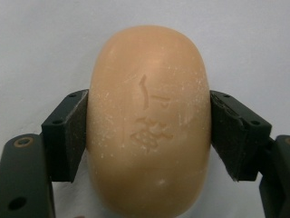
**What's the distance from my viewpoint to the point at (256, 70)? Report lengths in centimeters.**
about 12.4 centimeters

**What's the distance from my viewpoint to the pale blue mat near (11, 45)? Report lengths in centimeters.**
about 10.9 centimeters

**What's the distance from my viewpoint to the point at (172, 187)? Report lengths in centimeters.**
about 8.2 centimeters

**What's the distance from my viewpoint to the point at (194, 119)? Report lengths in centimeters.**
about 8.7 centimeters

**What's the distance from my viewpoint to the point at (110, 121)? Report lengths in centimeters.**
about 8.3 centimeters

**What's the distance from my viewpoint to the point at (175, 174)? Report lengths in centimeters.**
about 8.2 centimeters

